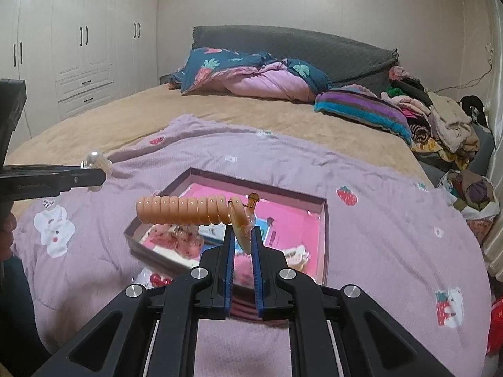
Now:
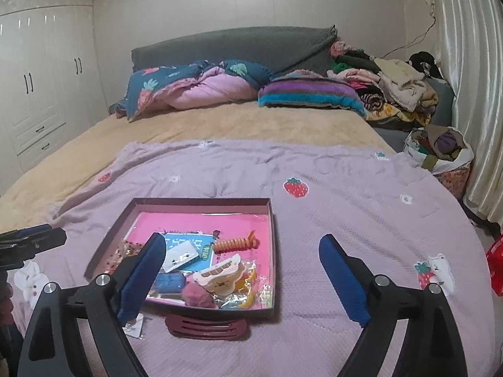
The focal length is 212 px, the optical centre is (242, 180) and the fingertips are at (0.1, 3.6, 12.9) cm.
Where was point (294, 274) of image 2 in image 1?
[338, 274]
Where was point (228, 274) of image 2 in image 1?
[292, 263]
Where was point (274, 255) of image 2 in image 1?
[325, 253]
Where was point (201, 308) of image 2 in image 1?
[251, 288]
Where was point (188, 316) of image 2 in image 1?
[234, 295]
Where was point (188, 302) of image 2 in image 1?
[240, 280]
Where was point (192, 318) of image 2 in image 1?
[238, 297]
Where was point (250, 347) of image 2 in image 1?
[288, 337]
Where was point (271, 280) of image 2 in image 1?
[319, 275]
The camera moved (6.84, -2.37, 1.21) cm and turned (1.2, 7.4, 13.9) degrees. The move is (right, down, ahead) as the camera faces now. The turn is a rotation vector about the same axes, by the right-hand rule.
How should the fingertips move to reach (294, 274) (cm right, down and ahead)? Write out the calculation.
Same point in image 1: (338, 274)
Lens distortion: too large to triangulate
Estimated depth ≈ 29.1 cm
Right of the camera ≈ 7.9 cm
Down from the camera ≈ 14.3 cm
Offset = (right, down, depth) - fingertips = (7.9, 14.3, 29.1) - (0.1, 3.6, 12.9) = (7.8, 10.7, 16.2) cm
Would closing now pinch that exact spot? no
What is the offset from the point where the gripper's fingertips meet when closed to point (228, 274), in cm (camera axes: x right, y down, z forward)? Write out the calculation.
Same point in image 1: (292, 263)
Lens distortion: too large to triangulate
Estimated depth ≈ 25.9 cm
Right of the camera ≈ -1.9 cm
Down from the camera ≈ 12.4 cm
Offset = (right, down, depth) - fingertips = (-1.9, 12.4, 25.9) - (0.1, 3.6, 12.9) = (-2.0, 8.8, 13.0) cm
Would closing now pinch that exact spot? no
